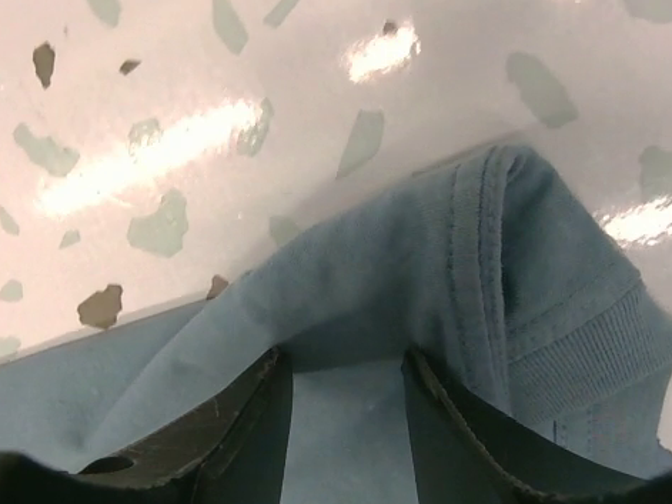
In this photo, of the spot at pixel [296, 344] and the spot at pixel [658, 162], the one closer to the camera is the spot at pixel [658, 162].
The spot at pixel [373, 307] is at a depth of 13.9 centimetres.
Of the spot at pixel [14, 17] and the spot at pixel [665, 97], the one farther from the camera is the spot at pixel [14, 17].
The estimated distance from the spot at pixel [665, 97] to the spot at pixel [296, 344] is 10.4 centimetres.
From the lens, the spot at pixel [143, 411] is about 17.3 centimetres away.
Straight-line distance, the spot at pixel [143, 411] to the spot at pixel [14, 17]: 11.3 centimetres.
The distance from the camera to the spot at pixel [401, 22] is 12.4 centimetres.
